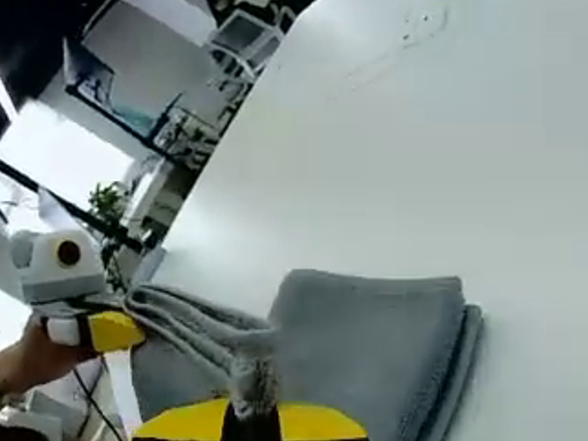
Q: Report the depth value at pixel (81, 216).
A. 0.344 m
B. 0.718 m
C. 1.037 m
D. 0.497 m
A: C
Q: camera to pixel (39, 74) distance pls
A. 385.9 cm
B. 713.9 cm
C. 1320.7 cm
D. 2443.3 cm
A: A
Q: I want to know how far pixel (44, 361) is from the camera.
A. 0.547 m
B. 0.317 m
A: B
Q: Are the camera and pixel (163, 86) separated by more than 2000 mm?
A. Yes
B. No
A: A
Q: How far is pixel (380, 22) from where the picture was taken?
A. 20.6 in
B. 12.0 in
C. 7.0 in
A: A
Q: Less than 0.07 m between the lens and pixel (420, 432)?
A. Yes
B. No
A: B
